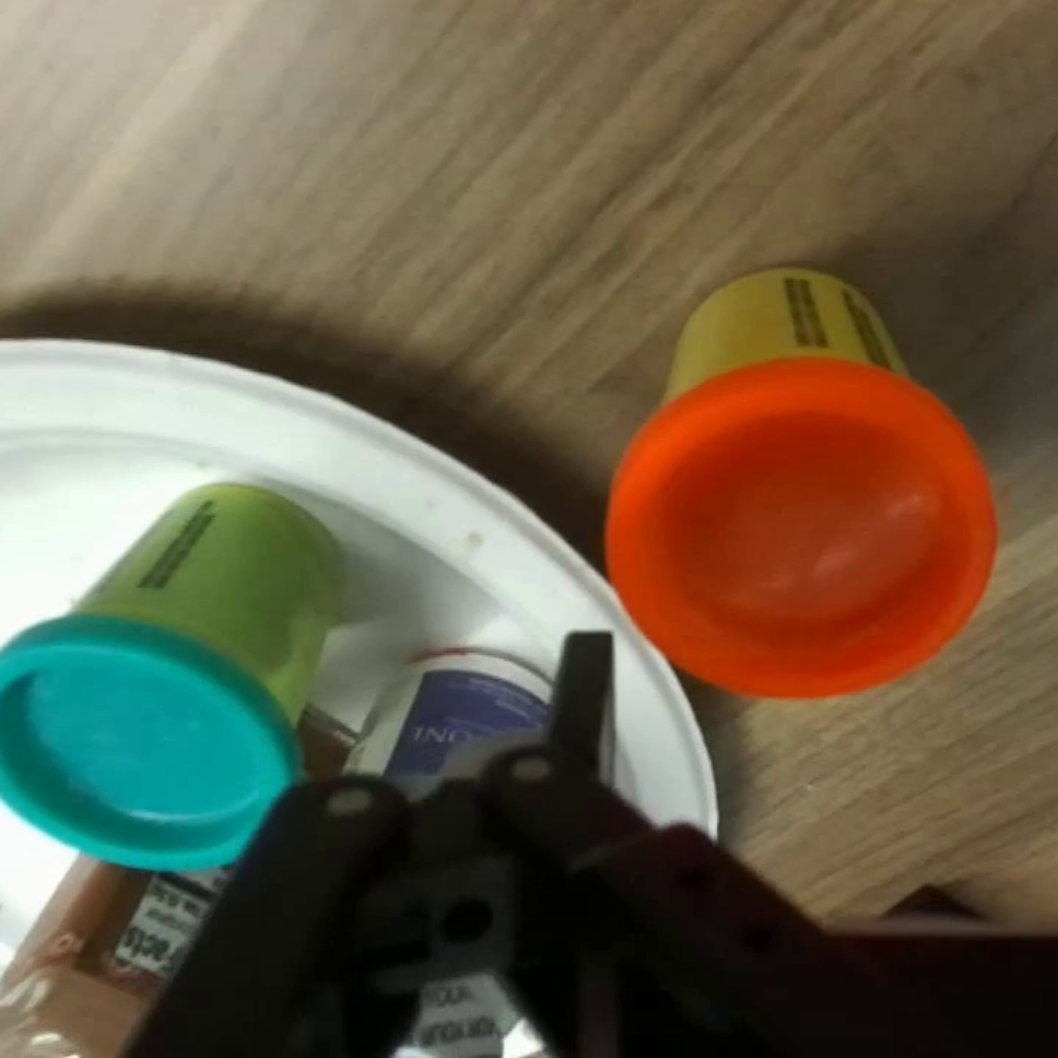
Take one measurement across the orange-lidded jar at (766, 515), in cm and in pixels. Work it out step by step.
Actual size: about 4.9 cm
Endpoints: (630, 617), (931, 393)
Size in the image = sqrt((931 - 630)^2 + (617 - 393)^2) = 375 px
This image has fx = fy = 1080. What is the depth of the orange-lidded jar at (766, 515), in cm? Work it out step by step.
Depth = focal length * actual size / size in the image = 1080 * 4.9 / 375 = 14.1 cm
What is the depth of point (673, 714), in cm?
20.8
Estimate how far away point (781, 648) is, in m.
0.15
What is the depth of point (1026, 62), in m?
0.16
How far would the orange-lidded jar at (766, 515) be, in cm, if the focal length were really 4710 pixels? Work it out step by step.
Depth = focal length * actual size / size in the image = 4710 * 4.9 / 375 = 61.5 cm
